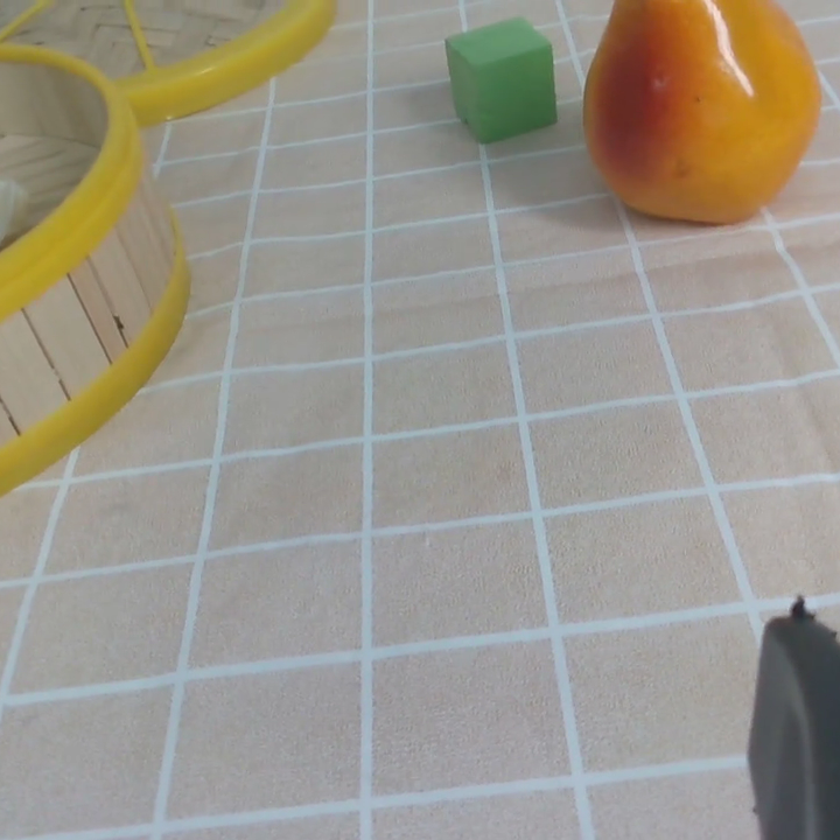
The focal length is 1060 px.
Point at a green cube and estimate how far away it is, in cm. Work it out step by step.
Position in the image: (501, 62)
Endpoints: (452, 94), (553, 66)
Apparent size = √((553 - 452)² + (94 - 66)²) = 105 px
True size ≈ 4.5 cm
Depth = focal length · true size / apparent size = 1060 · 4.5 / 105 = 45.4 cm
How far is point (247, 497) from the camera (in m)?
0.32
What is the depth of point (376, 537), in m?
0.30
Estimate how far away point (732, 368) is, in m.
0.33
